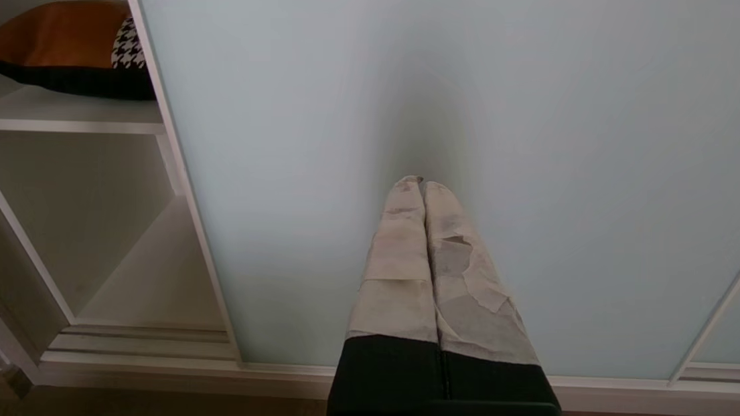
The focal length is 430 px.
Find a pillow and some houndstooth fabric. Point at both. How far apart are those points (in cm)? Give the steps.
Pillow: at (66, 49), depth ~ 62.9 cm
Houndstooth fabric: at (126, 57), depth ~ 62.3 cm
Gap across the image ~ 9.3 cm
Depth gap = 62.9 - 62.3 = 0.6 cm
Straight-line distance = sqrt(gap across the image**2 + depth gap**2) = sqrt(9.3**2 + 0.6**2) = 9.3 cm
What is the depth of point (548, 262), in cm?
62.8
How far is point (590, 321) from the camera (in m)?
0.696
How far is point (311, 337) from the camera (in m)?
0.759
